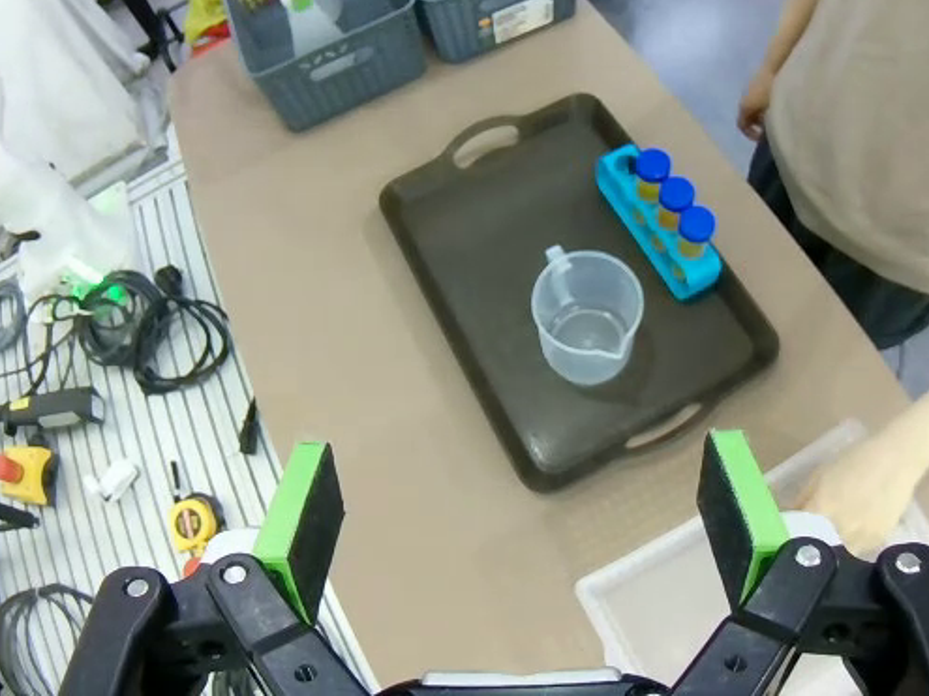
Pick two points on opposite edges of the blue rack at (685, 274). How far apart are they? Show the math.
Physical span ≈ 17.7 cm
Opposite edges: (609, 152), (707, 290)
Span in the image = √((707 - 609)² + (290 - 152)²) = 169 px
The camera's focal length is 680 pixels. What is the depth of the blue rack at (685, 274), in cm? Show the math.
Depth = focal length × physical span / span in the image = 680 × 17.7 / 169 = 71.2 cm
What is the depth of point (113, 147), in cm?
199.8
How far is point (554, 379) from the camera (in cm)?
66.6
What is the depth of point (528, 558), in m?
0.59
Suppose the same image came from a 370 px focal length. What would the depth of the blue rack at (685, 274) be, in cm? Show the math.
Depth = focal length × physical span / span in the image = 370 × 17.7 / 169 = 38.8 cm
